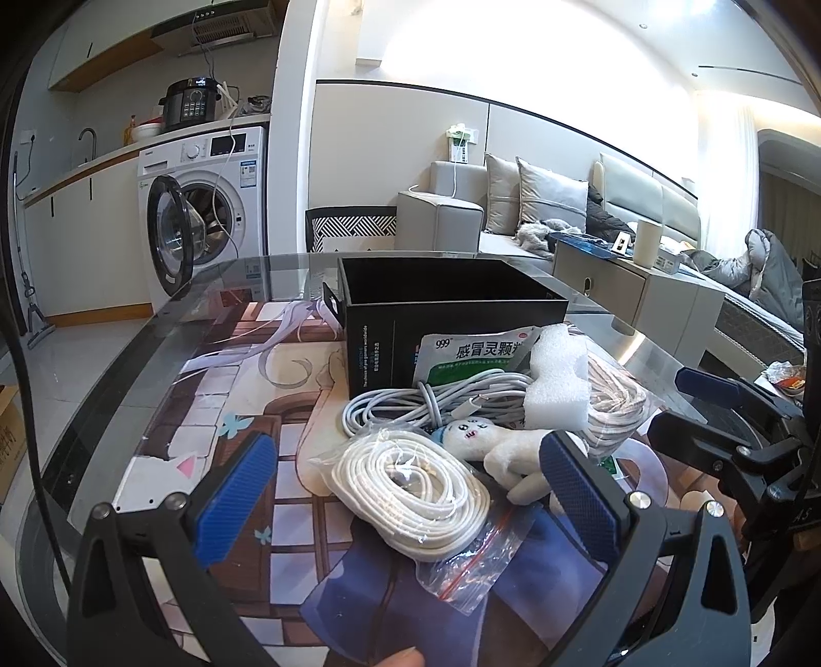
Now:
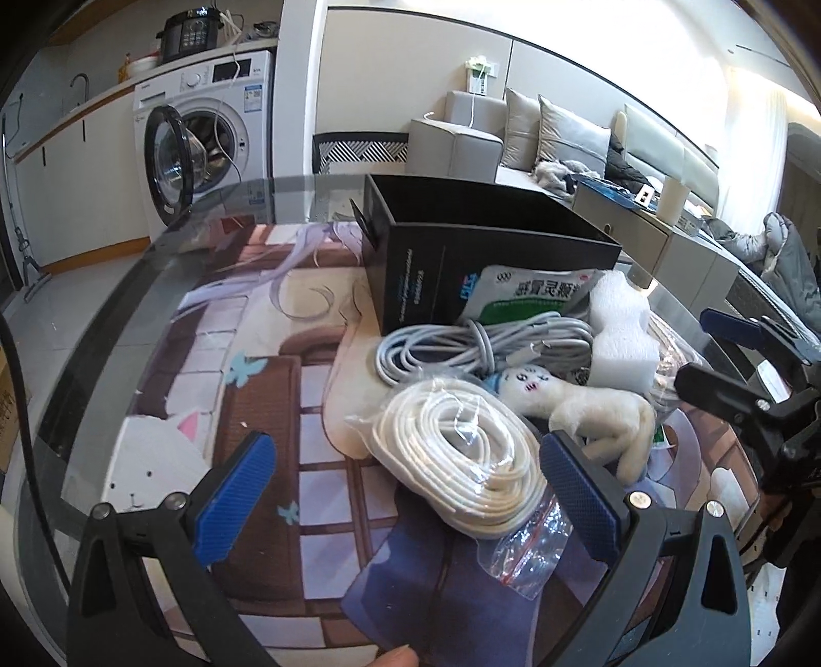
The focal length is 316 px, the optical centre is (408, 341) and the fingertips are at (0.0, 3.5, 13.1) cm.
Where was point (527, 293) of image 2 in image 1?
[469, 355]
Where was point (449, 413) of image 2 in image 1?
[392, 458]
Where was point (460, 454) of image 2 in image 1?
[402, 490]
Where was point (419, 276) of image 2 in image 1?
[376, 347]
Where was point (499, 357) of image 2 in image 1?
[448, 412]
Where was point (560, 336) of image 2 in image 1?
[500, 389]
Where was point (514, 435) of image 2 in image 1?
[452, 474]
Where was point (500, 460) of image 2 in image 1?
[439, 494]
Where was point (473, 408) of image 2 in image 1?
[416, 453]
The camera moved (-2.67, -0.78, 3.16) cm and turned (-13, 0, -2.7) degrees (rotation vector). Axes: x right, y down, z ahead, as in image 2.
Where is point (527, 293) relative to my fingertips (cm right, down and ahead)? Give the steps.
Match in image 1: (469, 355)
Lens distortion: too large to triangulate
Depth by eye ≈ 16.7 cm
Right of the camera ≈ 6.7 cm
Down from the camera ≈ -2.7 cm
Offset = (right, down, depth) - fingertips = (6.7, -2.7, 16.7) - (0.0, 3.5, 13.1) = (6.7, -6.2, 3.6) cm
If I closed now, would that point be between the fingertips? no
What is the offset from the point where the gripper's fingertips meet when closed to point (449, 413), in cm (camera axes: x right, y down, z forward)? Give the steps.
Match in image 1: (392, 458)
Lens distortion: small
Corrected for the turn = (392, 458) rotated by (13, 0, 2.7) degrees = (389, 381)
Disparity in x = 389 - 449 = -60 px
Pixels from centre = 389 - 408 = -19 px
Depth = (focal length * move right - pixels from centre * move ahead) / disparity = (316 * (-2.67) - (-19) * 3.16) / (-60) = (-843.72 - (-60.04)) / (-60) = -783.68 / (-60) = 13.1 cm
Right of the camera = (x - centre x) * depth / focal length = (449 - 408) * 13.1 / 316 = 1.7 cm
Down from the camera = (y - centre y) * depth / focal length = (413 - 341) * 13.1 / 316 = 3.0 cm
Offset = (right, down, depth) - fingertips = (1.7, 3.0, 13.1) - (0.0, 3.5, 13.1) = (1.7, -0.5, 0.0) cm
If I closed now, would that point be between the fingertips? yes
